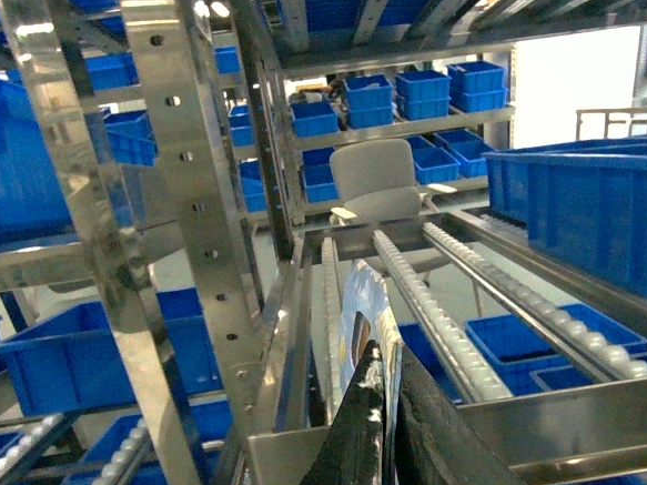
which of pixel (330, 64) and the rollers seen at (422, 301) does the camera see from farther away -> The more distant is pixel (330, 64).
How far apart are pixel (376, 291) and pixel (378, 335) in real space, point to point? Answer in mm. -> Looks like 21 mm.
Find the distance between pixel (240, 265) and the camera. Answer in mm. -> The camera is 481 mm from pixel (240, 265).
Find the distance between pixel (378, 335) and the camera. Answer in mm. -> It's roughly 93 mm from the lens.
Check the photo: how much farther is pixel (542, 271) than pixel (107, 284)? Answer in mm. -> Depth difference is 326 mm.
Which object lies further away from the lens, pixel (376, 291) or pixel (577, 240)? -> Farther: pixel (577, 240)
